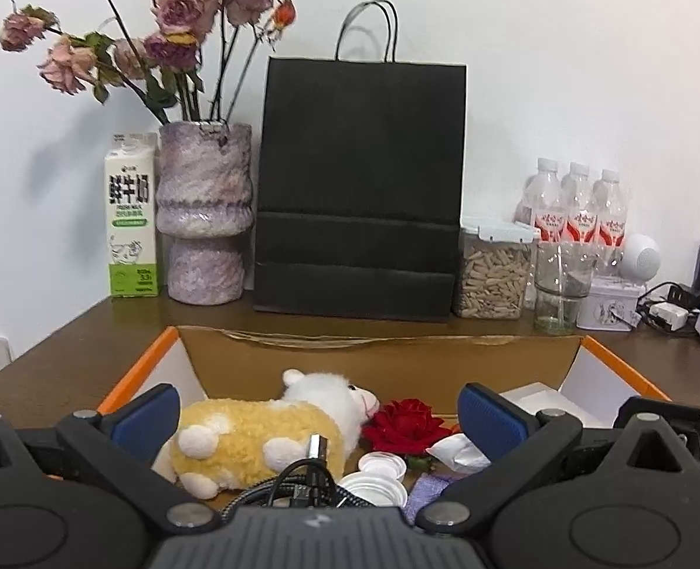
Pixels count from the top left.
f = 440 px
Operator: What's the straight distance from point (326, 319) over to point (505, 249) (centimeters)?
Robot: Roughly 25.0 centimeters in a straight line.
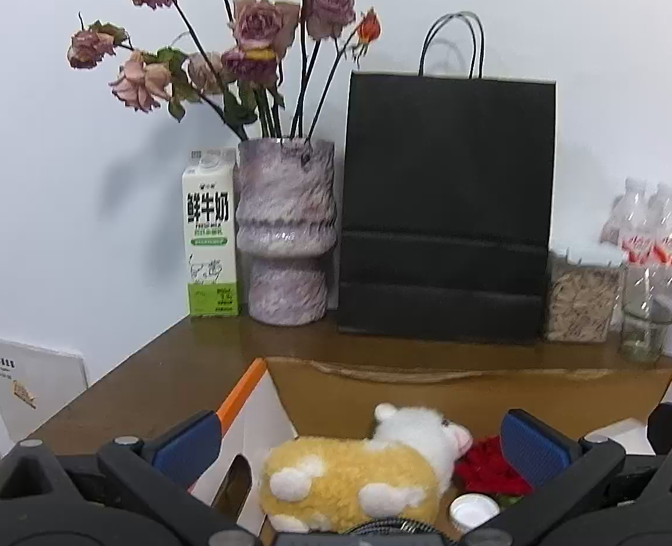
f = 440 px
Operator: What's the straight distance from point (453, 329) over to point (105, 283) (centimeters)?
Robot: Roughly 63.3 centimeters in a straight line.
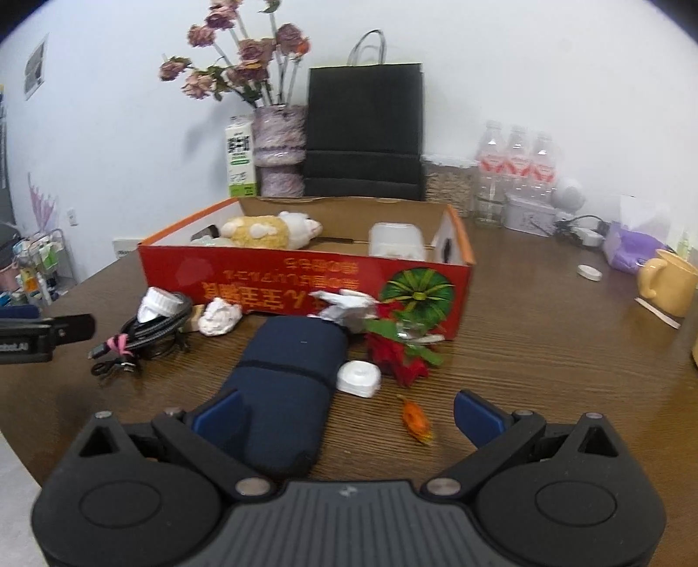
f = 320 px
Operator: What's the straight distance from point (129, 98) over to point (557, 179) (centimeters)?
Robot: Roughly 137.2 centimeters in a straight line.
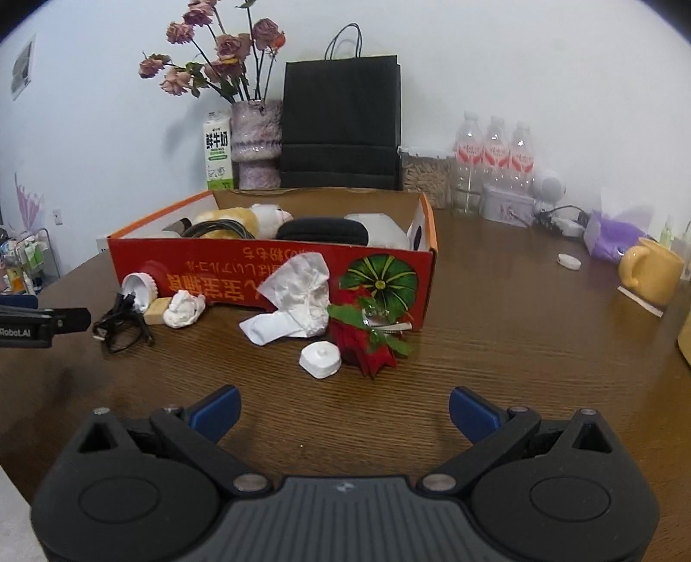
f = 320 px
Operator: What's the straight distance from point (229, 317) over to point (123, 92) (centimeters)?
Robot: Roughly 112.1 centimeters in a straight line.
